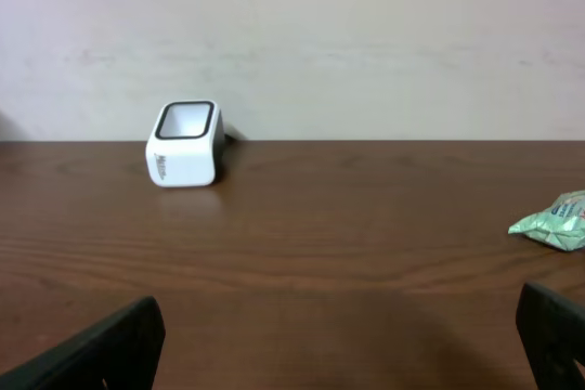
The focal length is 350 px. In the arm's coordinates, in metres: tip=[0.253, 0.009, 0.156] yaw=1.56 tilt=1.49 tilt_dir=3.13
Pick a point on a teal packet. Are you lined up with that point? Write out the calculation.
Teal packet: pixel (562, 226)
Going straight down, the gripper lands: below the image
Offset right in the image ~ 0.226 m
Offset up in the image ~ 0.222 m
Image right, in the arm's axes = (cos(yaw), sin(yaw)) = (cos(1.56), sin(1.56)) = (0.011, 1.000)
Image up, in the arm's axes = (-sin(yaw), cos(yaw)) = (-1.000, 0.011)
Move = offset right * image right + offset up * image up = 0.226 * (0.011, 1.000) + 0.222 * (-1.000, 0.011) = (-0.220, 0.228) m
Target = tip + move = (0.253, 0.009) + (-0.220, 0.228) = (0.033, 0.237) m
Distance to move = sqrt((-0.220)**2 + 0.228**2) = 0.317 m
Lined up (within 0.02 m)? 0.317 >= 0.02, so no
